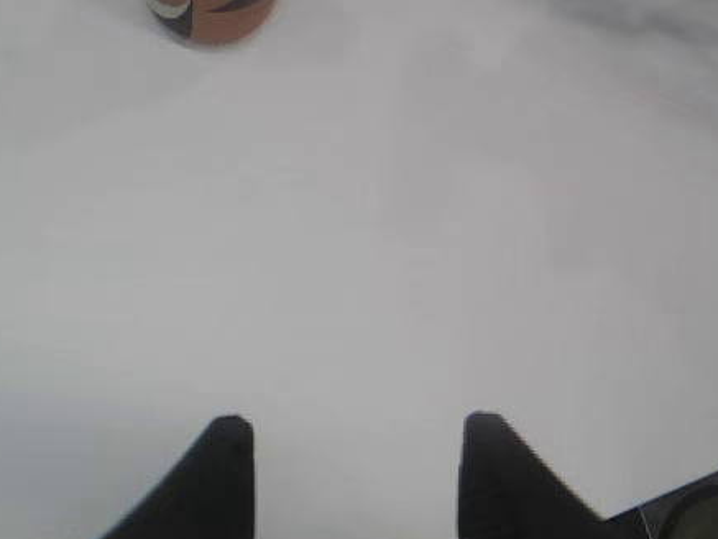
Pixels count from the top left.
- Next: point 304,0 or point 151,529, which is closer to the camera?
- Point 151,529
- depth from camera for point 480,285
In centimetres, please.
- 35.2 centimetres
- How far is point 151,529 from point 403,513? In centimetres, please.
- 25.6 centimetres
